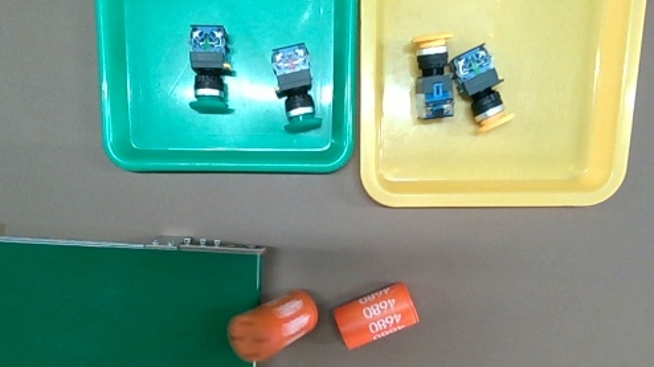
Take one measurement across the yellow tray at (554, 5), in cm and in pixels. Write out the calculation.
True size ≈ 26.7 cm
Opposite edges: (362, 71), (637, 71)
Size in the image = 637 - 362 = 275 px
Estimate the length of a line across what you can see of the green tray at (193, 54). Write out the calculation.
True size ≈ 25.1 cm
Opposite edges: (99, 54), (355, 54)
Size in the image = 355 - 99 = 256 px
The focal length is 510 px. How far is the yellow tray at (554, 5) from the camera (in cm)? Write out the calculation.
Depth = focal length · true size / size in the image = 510 · 26.7 / 275 = 49.5 cm
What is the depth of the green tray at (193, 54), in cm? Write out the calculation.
Depth = focal length · true size / size in the image = 510 · 25.1 / 256 = 50.0 cm
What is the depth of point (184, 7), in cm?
51.1
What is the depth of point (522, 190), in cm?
52.1
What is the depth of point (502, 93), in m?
0.52
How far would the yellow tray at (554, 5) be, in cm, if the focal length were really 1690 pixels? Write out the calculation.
Depth = focal length · true size / size in the image = 1690 · 26.7 / 275 = 164.1 cm
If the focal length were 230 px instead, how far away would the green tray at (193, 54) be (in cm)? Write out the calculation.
Depth = focal length · true size / size in the image = 230 · 25.1 / 256 = 22.6 cm
